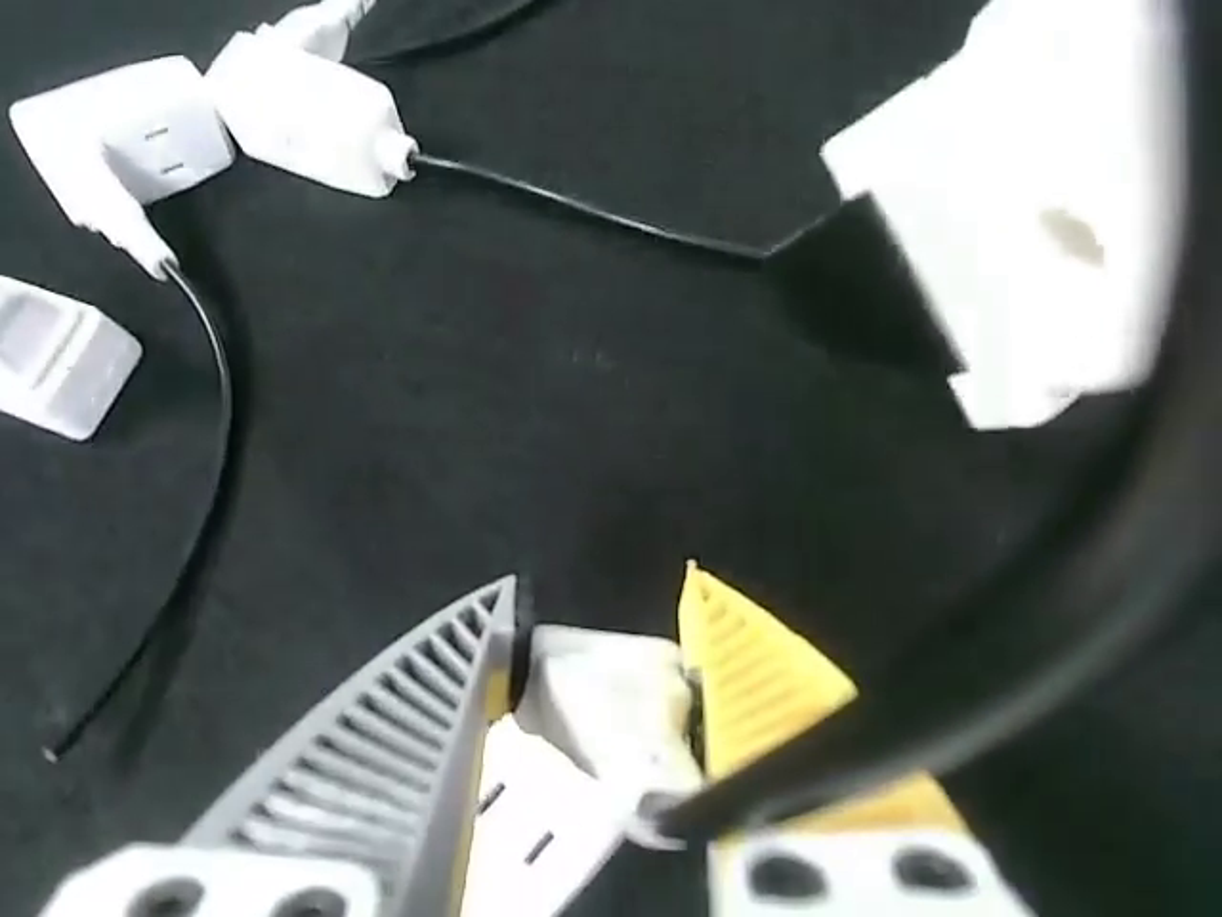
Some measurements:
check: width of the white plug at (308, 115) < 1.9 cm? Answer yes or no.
No
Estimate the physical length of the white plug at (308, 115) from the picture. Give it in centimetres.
~6.0 cm
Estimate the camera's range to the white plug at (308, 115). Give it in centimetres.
~22.7 cm
